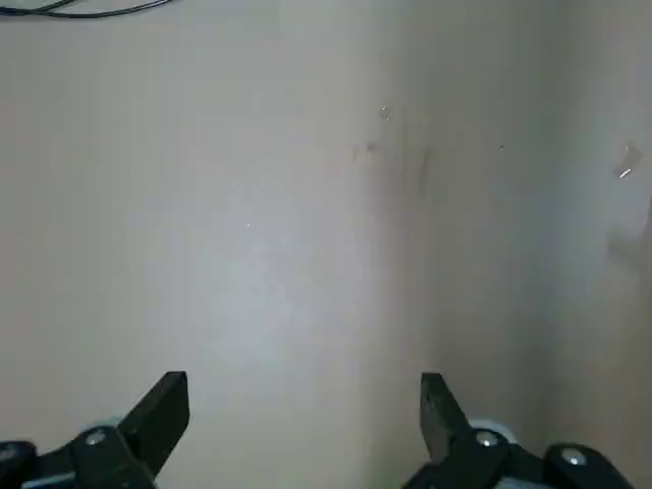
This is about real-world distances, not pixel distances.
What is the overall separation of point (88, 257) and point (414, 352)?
1.753 ft

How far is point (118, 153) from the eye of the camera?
0.58 m

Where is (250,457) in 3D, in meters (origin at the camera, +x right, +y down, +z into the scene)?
(-0.132, 0.353, 0.667)

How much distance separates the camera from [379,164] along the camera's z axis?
583 millimetres

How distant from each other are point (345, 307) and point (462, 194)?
246 millimetres

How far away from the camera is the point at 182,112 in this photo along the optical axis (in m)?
0.57

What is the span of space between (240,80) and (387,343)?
0.45 m

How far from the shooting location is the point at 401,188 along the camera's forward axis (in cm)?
58.9

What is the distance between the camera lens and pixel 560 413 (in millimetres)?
647

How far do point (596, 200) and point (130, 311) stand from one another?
29.06 inches

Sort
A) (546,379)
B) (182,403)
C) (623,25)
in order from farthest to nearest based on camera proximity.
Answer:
(546,379)
(623,25)
(182,403)

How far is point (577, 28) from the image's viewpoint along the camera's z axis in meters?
0.55

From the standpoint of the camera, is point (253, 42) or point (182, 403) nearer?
point (182, 403)

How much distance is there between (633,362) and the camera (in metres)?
0.63

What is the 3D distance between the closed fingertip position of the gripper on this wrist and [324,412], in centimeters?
54.0

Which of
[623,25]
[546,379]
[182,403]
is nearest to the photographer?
[182,403]

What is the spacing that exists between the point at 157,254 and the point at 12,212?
0.748ft

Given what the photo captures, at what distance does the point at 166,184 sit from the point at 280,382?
35.8 centimetres

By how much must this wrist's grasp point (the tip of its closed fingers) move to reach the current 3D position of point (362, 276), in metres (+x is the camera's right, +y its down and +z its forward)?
(0.061, -0.010, 0.456)

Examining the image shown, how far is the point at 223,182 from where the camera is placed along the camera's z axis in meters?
0.59

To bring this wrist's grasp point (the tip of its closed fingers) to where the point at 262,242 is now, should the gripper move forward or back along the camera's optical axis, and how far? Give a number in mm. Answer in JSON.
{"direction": "forward", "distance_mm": 449}

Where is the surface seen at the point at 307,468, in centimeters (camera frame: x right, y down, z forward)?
(-3.5, 37.1, 66.9)

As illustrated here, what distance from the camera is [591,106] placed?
0.57 m

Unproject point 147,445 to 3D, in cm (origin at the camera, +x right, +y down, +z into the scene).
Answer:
(-5.2, 5.6, 11.3)

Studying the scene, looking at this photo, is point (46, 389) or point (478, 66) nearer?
point (478, 66)

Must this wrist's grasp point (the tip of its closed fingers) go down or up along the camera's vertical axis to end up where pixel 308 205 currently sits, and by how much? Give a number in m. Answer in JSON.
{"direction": "up", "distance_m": 0.118}
